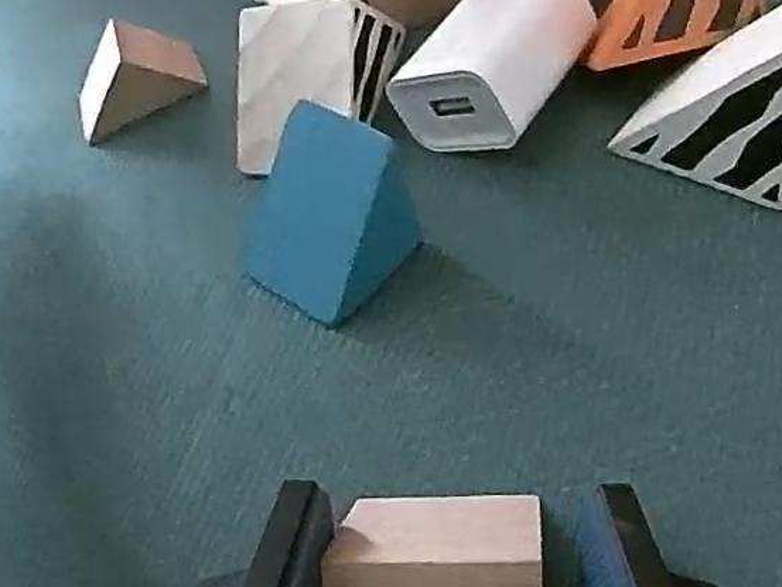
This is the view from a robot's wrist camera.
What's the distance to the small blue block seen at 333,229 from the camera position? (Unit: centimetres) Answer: 16.5
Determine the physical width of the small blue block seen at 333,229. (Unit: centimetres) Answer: 3.3
